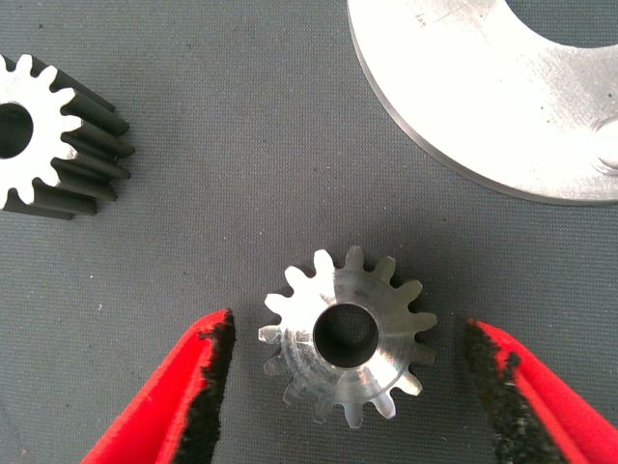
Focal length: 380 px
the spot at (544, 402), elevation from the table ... 1.5 inches
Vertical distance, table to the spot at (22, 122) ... 0.8 inches
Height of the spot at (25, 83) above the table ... 1.0 inches
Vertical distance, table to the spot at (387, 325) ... 0.8 inches
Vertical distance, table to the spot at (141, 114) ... 0.0 inches
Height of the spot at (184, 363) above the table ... 1.4 inches
